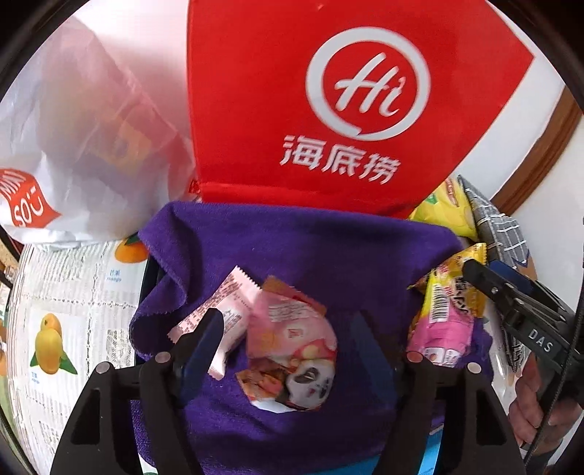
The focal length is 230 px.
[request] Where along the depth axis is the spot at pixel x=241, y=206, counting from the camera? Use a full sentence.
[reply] The distance from the camera to the spot at pixel x=241, y=206 is 18.3 centimeters.
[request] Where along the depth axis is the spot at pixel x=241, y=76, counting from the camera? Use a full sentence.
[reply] The distance from the camera to the spot at pixel x=241, y=76 is 9.7 centimeters.
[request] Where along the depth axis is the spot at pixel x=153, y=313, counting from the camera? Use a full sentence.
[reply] The distance from the camera to the spot at pixel x=153, y=313 is 12.9 centimeters.
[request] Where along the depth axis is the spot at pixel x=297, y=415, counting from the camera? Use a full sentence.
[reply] The distance from the camera to the spot at pixel x=297, y=415 is 13.8 centimeters.
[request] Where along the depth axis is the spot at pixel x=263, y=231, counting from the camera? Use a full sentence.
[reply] The distance from the camera to the spot at pixel x=263, y=231 is 19.9 centimeters.
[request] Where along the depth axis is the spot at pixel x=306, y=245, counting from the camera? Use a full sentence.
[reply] The distance from the camera to the spot at pixel x=306, y=245 is 21.1 centimeters.
